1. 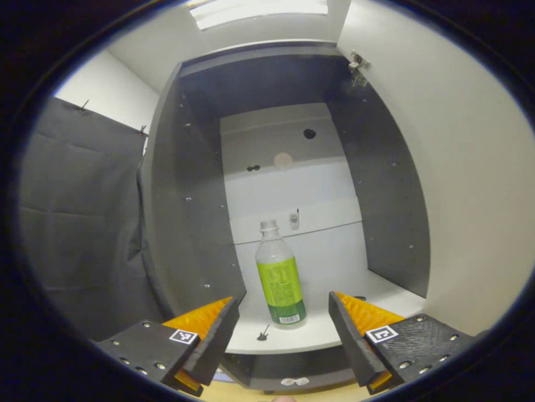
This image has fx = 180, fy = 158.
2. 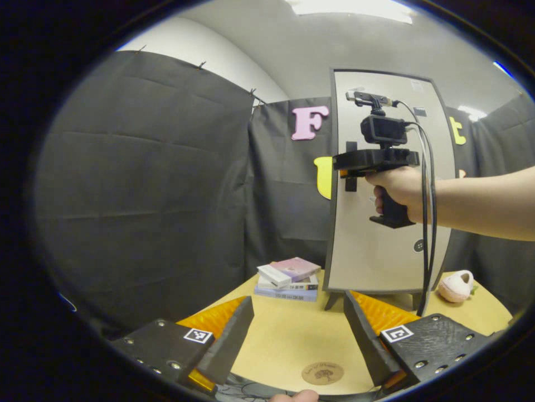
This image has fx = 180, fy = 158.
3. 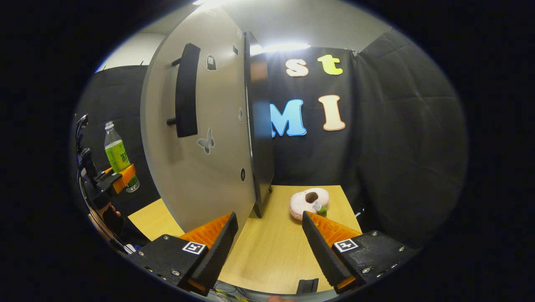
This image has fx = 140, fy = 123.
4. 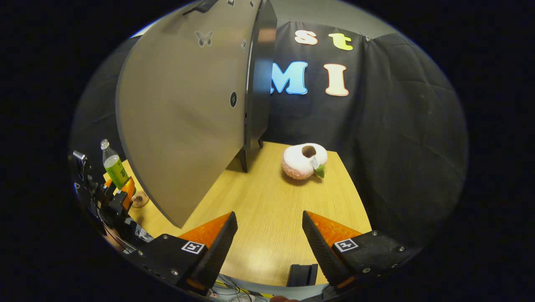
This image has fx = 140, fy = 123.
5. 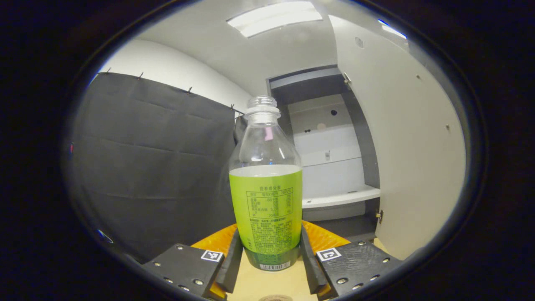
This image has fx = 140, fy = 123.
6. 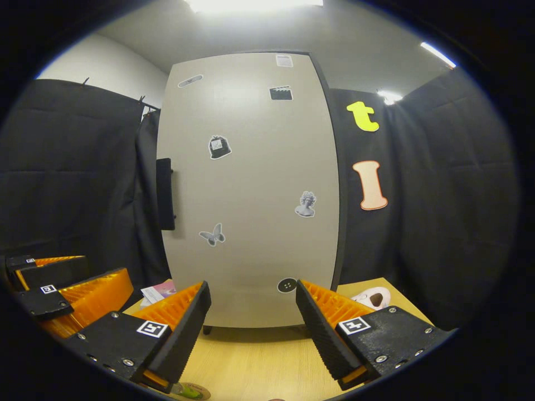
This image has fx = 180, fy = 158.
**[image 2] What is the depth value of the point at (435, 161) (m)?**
0.334 m

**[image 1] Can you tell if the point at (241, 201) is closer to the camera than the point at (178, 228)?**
no

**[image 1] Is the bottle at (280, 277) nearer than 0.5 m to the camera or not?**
yes

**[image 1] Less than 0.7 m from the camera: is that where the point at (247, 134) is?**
yes

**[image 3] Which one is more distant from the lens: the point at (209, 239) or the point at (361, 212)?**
the point at (361, 212)

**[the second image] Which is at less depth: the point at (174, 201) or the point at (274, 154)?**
the point at (174, 201)

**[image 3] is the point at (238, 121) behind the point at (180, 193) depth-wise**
yes

